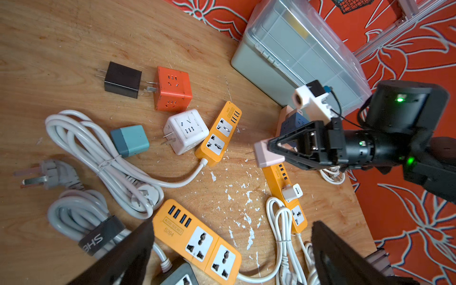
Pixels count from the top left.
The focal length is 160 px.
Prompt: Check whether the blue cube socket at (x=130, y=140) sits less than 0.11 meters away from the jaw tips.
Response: No

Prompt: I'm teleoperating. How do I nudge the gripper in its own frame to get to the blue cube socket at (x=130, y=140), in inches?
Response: 6.2 left, 1.1 down and 6.4 forward

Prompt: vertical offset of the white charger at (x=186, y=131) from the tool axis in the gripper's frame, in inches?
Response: 1.0 down

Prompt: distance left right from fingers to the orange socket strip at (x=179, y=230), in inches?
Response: 3.0 left

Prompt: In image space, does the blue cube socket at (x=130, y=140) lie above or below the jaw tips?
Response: Above

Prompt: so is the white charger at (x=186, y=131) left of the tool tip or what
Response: Yes

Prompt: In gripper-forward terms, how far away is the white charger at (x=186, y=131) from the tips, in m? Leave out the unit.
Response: 0.189

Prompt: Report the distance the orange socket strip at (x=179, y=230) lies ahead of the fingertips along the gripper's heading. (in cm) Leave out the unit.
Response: 9.1

